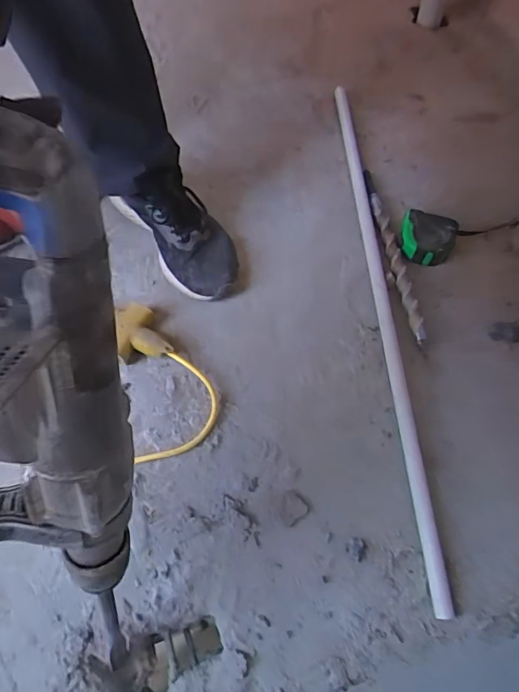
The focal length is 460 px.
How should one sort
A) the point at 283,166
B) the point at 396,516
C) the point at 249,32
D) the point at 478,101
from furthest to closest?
the point at 249,32 → the point at 478,101 → the point at 283,166 → the point at 396,516

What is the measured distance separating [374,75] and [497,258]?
47.4 cm

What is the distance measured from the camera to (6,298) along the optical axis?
23.7cm

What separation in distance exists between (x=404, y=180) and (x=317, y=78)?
279 mm

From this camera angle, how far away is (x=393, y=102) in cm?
102.1

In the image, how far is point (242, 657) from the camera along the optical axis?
0.505m

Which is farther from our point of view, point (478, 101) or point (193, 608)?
point (478, 101)

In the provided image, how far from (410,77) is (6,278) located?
3.491 ft

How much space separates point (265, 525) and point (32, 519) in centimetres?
31.0

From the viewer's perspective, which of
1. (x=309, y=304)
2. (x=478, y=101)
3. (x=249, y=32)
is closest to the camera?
(x=309, y=304)

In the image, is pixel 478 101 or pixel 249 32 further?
pixel 249 32

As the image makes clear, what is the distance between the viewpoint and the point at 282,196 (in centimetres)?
79.7

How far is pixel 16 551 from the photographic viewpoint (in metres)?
0.560

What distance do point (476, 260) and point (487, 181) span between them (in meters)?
0.175

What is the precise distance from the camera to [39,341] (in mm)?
233

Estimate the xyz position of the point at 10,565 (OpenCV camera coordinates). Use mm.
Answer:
(-296, 261, 553)

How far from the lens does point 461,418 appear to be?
944 millimetres

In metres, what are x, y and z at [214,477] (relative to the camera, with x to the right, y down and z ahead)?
(-0.058, 0.167, 0.591)

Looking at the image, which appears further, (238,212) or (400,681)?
(238,212)

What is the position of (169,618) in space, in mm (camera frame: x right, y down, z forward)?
(-103, 311, 535)

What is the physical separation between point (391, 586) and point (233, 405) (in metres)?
0.284

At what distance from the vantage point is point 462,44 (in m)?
0.953

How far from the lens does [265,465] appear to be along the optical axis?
592 millimetres
